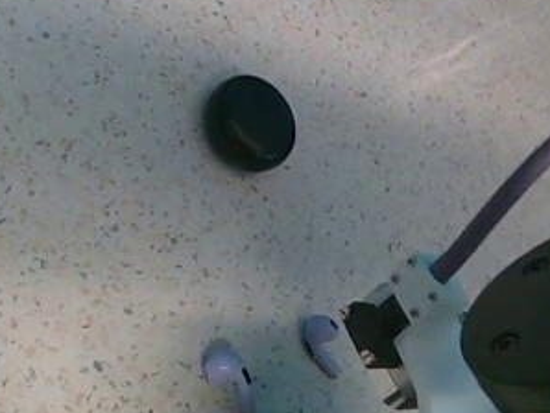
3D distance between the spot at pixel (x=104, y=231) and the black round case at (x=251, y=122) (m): 0.092
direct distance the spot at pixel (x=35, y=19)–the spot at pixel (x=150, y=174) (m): 0.084
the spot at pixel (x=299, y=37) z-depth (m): 0.421
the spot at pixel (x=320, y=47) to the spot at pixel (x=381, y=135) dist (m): 0.065
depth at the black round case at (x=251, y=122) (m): 0.345
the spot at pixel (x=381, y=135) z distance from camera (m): 0.442
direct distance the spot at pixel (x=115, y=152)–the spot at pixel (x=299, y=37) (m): 0.157
